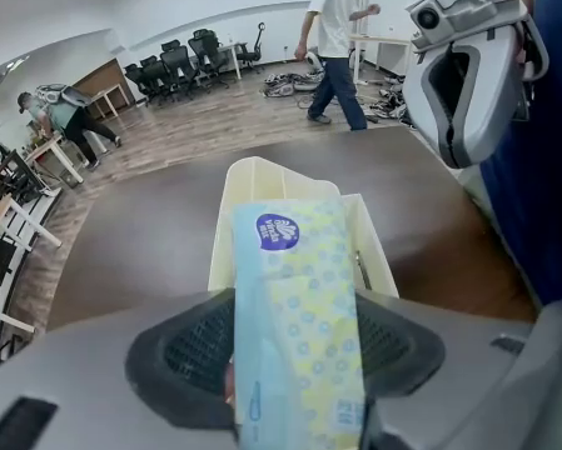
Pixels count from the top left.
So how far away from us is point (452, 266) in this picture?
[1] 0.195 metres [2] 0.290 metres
1
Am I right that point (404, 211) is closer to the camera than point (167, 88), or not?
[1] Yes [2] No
1
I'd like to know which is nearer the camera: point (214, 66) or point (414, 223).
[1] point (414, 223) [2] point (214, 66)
1
